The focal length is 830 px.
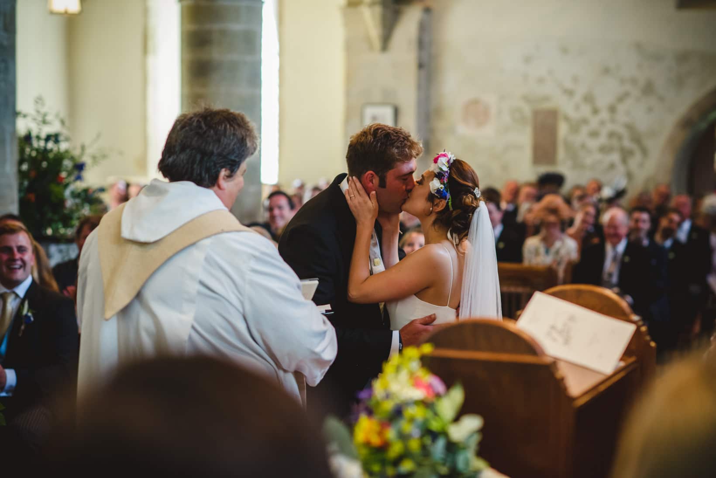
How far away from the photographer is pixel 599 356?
188cm

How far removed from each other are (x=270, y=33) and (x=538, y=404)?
553 inches

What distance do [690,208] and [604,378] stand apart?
30.6 feet

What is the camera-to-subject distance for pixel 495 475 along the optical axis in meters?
1.33

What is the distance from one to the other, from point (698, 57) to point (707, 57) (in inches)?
5.6

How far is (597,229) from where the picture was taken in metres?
7.74

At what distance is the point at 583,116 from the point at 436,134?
2.39 metres

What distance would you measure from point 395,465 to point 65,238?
231 inches

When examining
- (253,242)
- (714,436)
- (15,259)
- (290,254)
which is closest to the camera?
(714,436)

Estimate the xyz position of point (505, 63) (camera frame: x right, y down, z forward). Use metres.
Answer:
(2.39, -2.85, 13.50)

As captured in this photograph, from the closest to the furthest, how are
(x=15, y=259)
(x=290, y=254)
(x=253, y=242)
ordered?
(x=253, y=242) → (x=290, y=254) → (x=15, y=259)

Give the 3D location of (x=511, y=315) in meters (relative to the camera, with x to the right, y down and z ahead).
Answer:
(1.04, 0.52, 5.64)

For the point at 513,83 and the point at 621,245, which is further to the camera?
the point at 513,83

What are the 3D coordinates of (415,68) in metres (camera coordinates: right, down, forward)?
(0.93, -2.76, 13.49)

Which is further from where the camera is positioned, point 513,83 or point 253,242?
point 513,83

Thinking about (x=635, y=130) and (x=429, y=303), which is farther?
(x=635, y=130)

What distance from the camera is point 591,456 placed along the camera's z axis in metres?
1.94

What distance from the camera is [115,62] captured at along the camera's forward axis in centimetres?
1523

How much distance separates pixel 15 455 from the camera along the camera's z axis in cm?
358

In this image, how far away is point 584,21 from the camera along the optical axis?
1322cm

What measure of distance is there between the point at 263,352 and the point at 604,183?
39.0 feet

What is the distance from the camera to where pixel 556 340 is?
189 cm

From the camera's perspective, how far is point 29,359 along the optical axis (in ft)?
12.6
